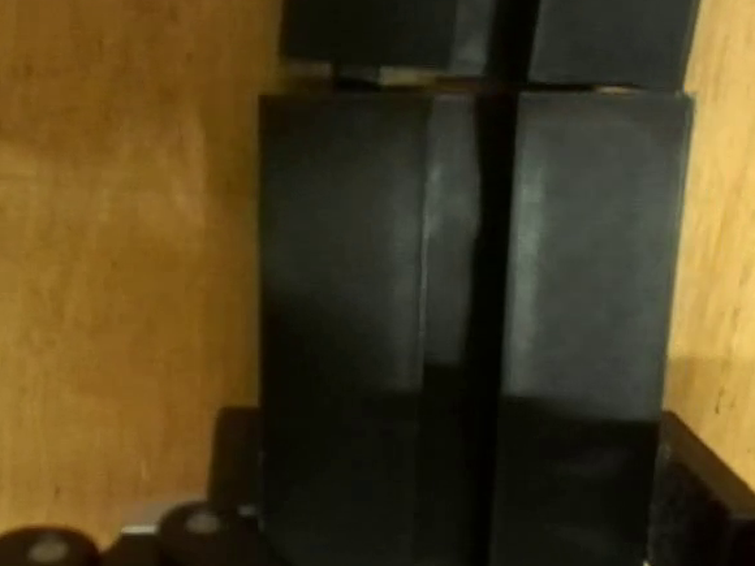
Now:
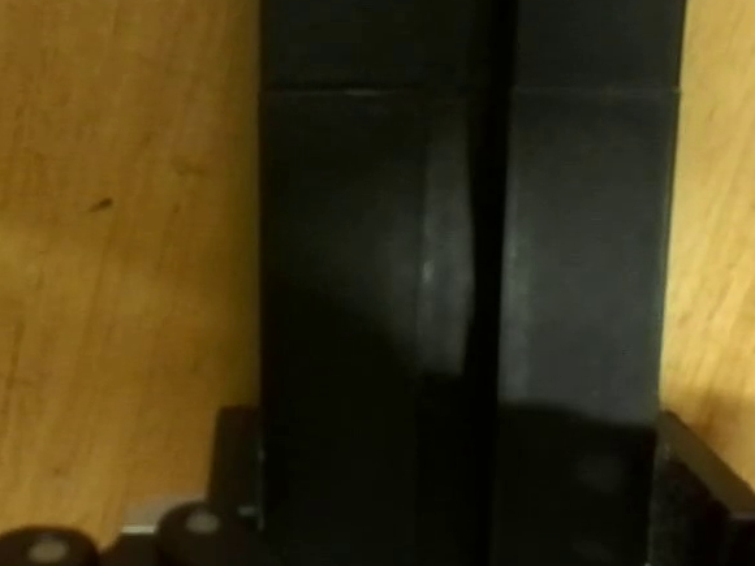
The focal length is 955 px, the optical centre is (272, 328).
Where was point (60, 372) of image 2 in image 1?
hidden
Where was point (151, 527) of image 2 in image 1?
on the gripper
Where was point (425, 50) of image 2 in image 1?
moved
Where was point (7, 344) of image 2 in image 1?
hidden
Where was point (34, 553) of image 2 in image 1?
on the gripper
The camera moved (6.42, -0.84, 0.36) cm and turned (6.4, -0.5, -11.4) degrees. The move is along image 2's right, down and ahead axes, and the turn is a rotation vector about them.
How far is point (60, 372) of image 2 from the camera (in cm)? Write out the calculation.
Match in image 1: hidden, so can't triangulate
Estimated depth ≈ 16.3 cm
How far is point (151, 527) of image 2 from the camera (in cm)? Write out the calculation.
Match in image 1: it moves with the camera, so can't triangulate
Estimated depth ≈ 13.4 cm
